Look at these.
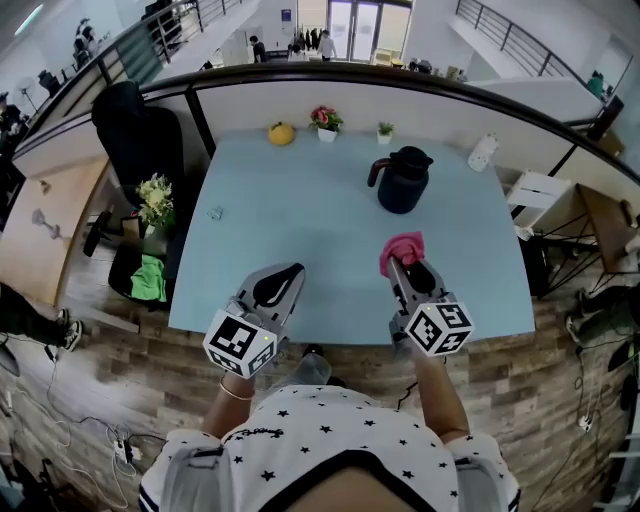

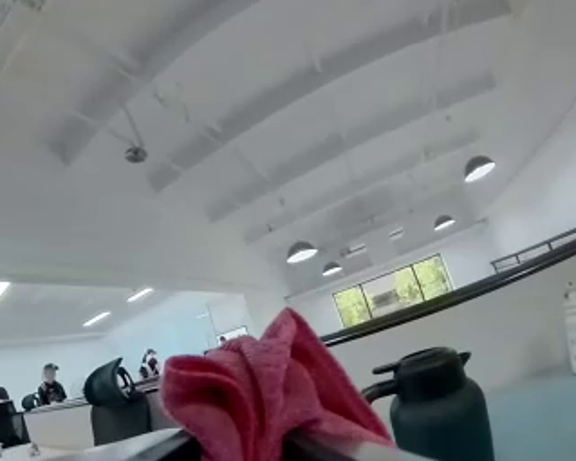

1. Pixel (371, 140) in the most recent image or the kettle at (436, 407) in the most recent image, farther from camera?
pixel (371, 140) in the most recent image
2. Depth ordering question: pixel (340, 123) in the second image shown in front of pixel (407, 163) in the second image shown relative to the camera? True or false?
true
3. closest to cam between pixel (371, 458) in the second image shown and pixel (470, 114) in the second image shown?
pixel (371, 458) in the second image shown
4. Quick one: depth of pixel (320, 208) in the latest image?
approximately 5.75 m
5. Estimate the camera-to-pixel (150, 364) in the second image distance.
approximately 4.61 m
